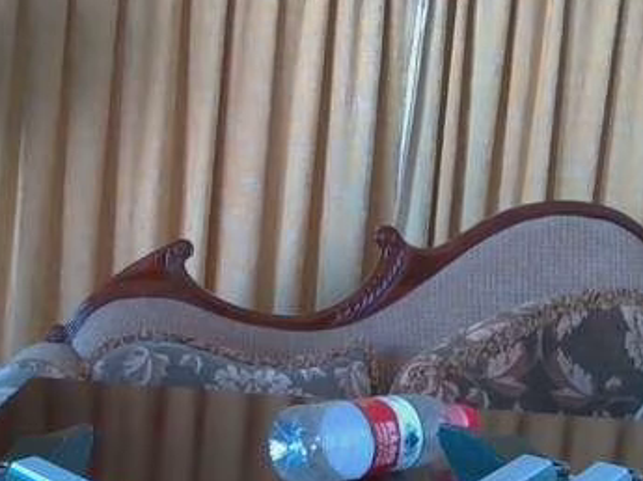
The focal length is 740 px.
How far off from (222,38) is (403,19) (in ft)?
1.98

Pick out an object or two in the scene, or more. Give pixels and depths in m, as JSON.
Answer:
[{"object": "bottle", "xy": [368, 437], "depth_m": 0.575}]

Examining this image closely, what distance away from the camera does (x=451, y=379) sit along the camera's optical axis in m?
1.76

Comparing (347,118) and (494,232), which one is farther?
(347,118)

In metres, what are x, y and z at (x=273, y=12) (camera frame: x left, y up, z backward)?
(0.165, 0.754, -2.453)

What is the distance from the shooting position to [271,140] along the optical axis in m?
2.49

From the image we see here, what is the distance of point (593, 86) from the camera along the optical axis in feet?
8.71

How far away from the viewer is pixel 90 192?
242.5cm

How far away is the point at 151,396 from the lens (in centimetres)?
74.9

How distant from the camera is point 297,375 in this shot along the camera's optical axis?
176.8 cm

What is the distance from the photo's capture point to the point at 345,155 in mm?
2504

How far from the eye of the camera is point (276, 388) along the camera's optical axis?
1.73 metres

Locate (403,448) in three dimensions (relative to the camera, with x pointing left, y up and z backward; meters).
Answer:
(-0.065, -0.167, -0.597)

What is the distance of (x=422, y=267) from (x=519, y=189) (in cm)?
75.2

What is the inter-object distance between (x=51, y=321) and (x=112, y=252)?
0.32m

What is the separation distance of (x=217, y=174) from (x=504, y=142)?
1.00 meters

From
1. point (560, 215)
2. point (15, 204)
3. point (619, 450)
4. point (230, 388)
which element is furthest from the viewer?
point (15, 204)

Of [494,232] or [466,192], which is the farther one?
[466,192]
